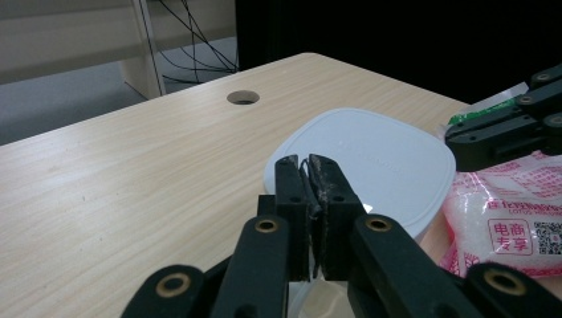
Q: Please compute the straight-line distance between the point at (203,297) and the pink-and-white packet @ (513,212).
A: 23.5 cm
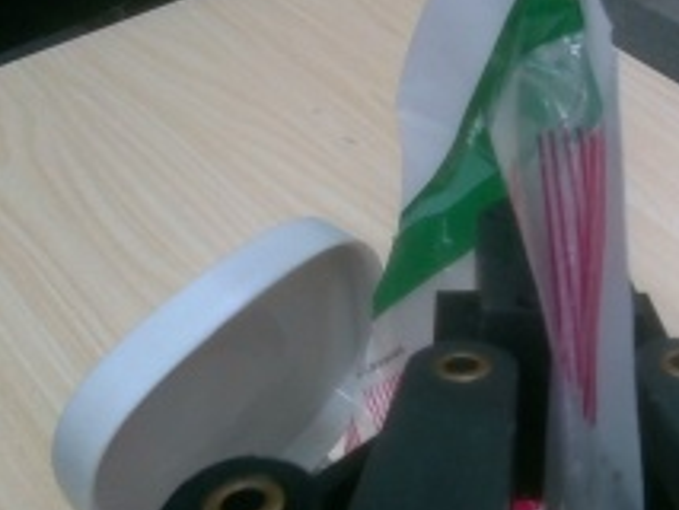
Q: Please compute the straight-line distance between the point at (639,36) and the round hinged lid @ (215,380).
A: 168.3 cm
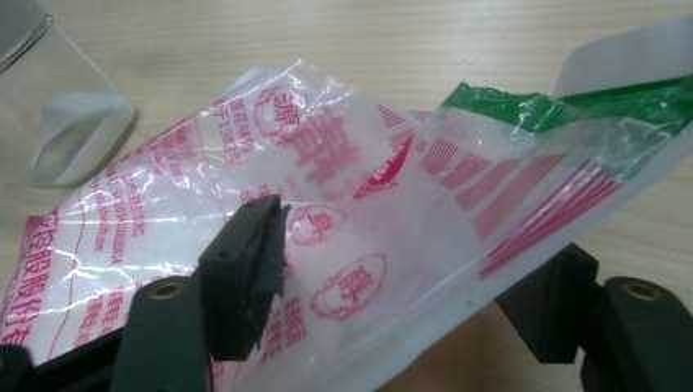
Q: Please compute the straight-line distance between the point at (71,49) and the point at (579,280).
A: 25.0 cm
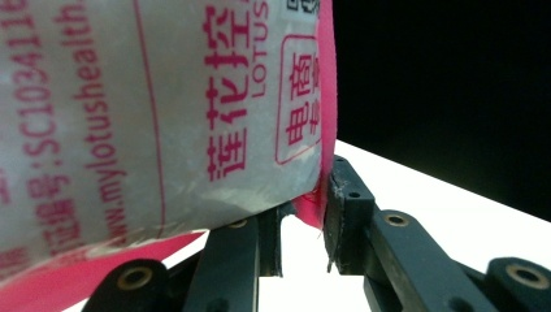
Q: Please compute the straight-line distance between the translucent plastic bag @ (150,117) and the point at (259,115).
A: 2.2 cm
